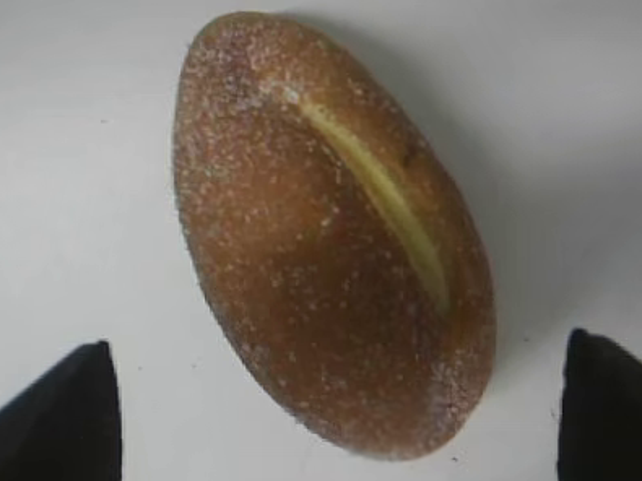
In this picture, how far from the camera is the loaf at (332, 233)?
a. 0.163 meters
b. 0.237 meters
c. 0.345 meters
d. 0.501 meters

a

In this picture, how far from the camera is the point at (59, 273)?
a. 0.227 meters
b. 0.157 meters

a

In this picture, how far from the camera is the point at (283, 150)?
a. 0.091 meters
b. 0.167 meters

b

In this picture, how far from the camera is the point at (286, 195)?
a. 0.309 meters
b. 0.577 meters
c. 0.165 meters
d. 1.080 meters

c

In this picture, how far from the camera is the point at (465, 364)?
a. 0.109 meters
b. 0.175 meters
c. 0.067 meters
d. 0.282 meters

b

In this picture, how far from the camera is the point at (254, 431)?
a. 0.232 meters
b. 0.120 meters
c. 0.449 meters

a

